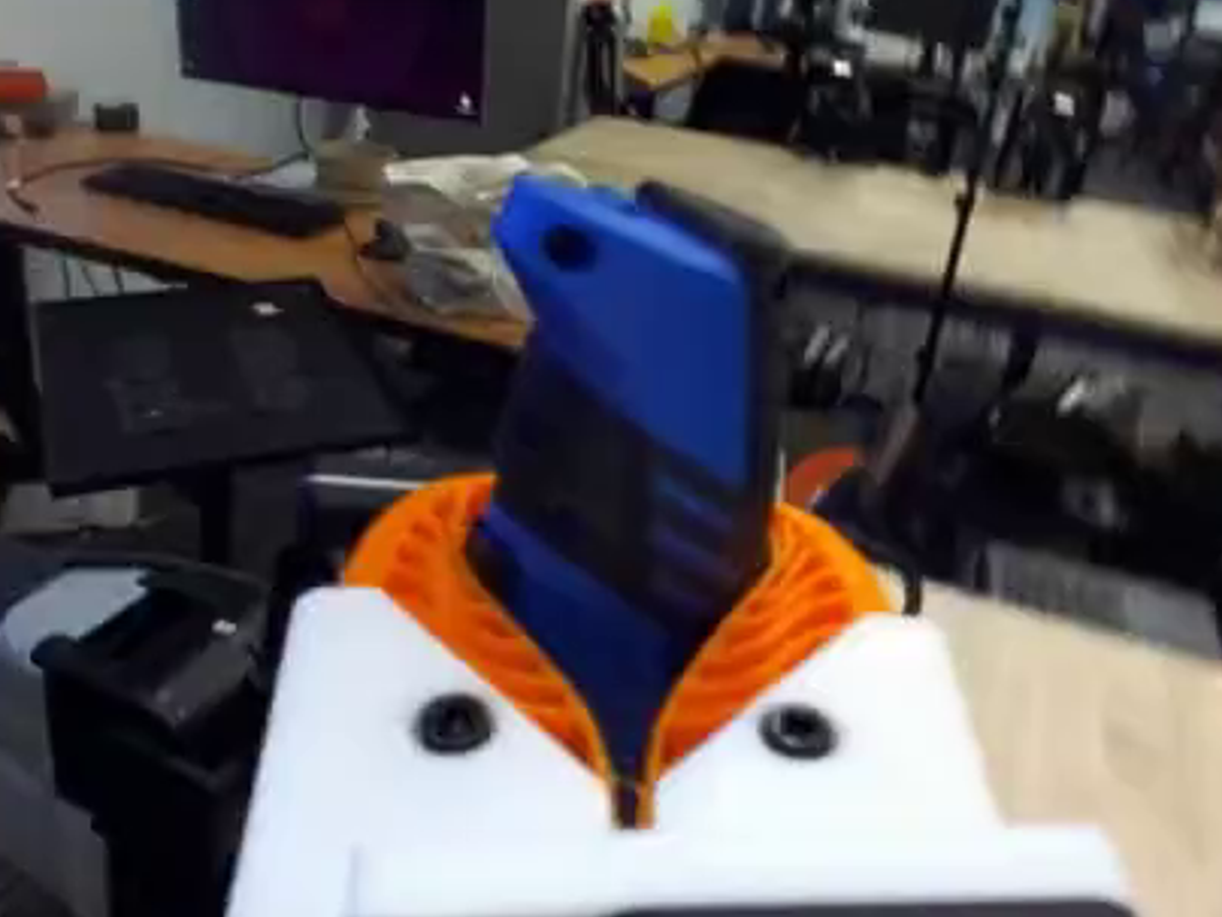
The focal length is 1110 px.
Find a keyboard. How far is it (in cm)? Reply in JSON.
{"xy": [288, 213], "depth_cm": 159.6}
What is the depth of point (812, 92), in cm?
265.5
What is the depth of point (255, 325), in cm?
103.4
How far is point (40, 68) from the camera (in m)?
2.02
